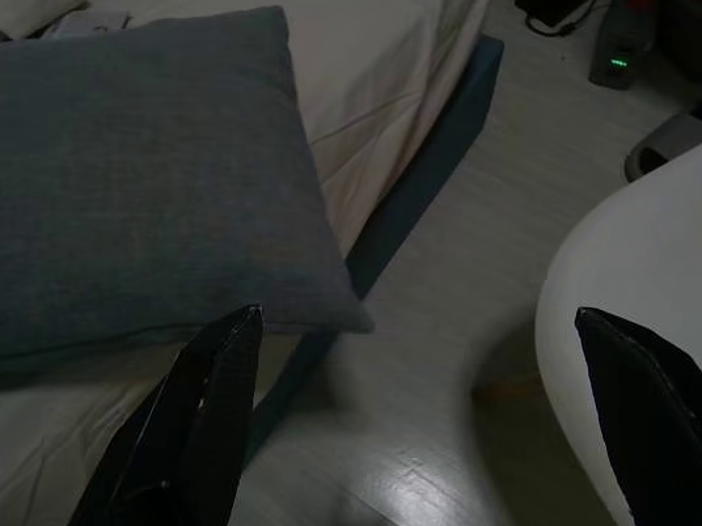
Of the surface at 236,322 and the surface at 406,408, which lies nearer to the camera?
surface at 236,322
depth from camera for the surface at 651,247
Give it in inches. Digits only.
16
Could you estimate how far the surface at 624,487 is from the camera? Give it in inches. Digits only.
4
